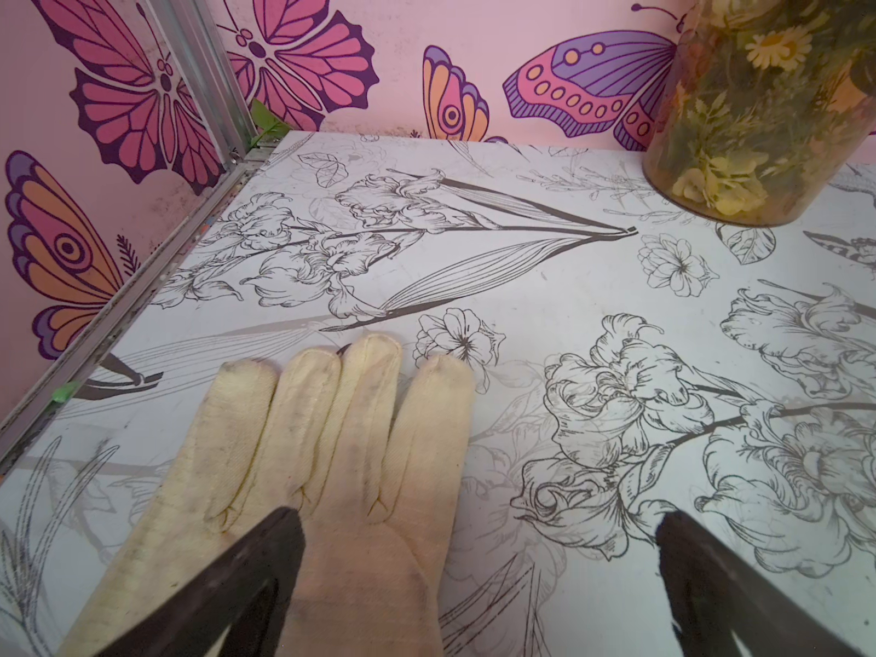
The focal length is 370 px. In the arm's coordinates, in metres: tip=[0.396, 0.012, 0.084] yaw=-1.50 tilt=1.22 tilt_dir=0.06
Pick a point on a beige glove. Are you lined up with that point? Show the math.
Beige glove: at (304, 445)
Spot straight below the gripper: (476, 588)
Error right in the picture ≈ -0.080 m
Error up in the picture ≈ 0.051 m
Picture right, in the arm's axes = (cos(yaw), sin(yaw)) = (cos(-1.50), sin(-1.50)) = (0.071, -0.997)
Picture up, in the arm's axes = (-sin(yaw), cos(yaw)) = (0.997, 0.071)
Move = error right * picture right + error up * picture up = -0.080 * (0.071, -0.997) + 0.051 * (0.997, 0.071) = (0.045, 0.083) m
Goal = tip + move = (0.396, 0.012) + (0.045, 0.083) = (0.441, 0.095) m
Distance to move = sqrt(0.045^2 + 0.083^2) = 0.094 m
Lined up (within 0.02 m)? 0.094 >= 0.02, so no
